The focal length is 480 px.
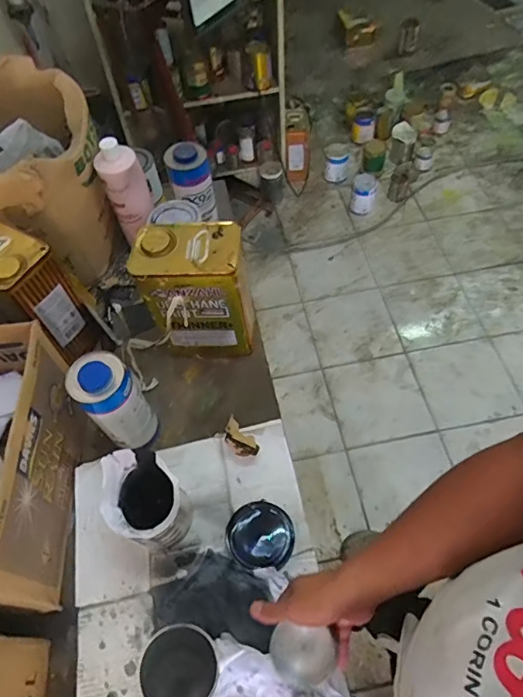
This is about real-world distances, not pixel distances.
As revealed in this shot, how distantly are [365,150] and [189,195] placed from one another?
1384 mm

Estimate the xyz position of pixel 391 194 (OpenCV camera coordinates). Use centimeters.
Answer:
(55.8, -66.4, 206.3)

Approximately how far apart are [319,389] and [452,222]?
98.5 centimetres

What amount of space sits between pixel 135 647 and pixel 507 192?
2163mm

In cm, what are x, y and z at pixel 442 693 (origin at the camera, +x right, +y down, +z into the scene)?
(12.9, 24.6, 34.1)

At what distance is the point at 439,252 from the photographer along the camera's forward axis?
1.913 m

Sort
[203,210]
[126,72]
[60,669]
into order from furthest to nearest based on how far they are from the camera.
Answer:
[126,72] → [203,210] → [60,669]

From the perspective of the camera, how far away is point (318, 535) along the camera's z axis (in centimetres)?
140.1

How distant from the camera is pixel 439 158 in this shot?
87.60 inches

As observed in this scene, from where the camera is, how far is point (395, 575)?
471mm

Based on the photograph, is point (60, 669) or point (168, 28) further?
point (168, 28)

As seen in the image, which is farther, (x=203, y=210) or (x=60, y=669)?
(x=203, y=210)

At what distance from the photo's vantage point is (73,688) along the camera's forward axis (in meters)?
0.634

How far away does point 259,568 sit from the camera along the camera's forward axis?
68.2cm

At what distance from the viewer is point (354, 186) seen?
1.939 meters

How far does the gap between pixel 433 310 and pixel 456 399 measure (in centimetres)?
39.1

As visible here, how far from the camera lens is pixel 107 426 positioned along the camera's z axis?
0.744m

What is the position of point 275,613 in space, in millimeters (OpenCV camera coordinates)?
(15, 299, 540)

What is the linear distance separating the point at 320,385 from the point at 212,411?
0.814 meters

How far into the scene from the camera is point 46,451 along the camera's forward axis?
0.699 meters

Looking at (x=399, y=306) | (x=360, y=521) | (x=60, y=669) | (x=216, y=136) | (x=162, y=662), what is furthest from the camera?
(x=216, y=136)

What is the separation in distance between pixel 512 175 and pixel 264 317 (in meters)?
1.297

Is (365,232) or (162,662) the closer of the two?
(162,662)
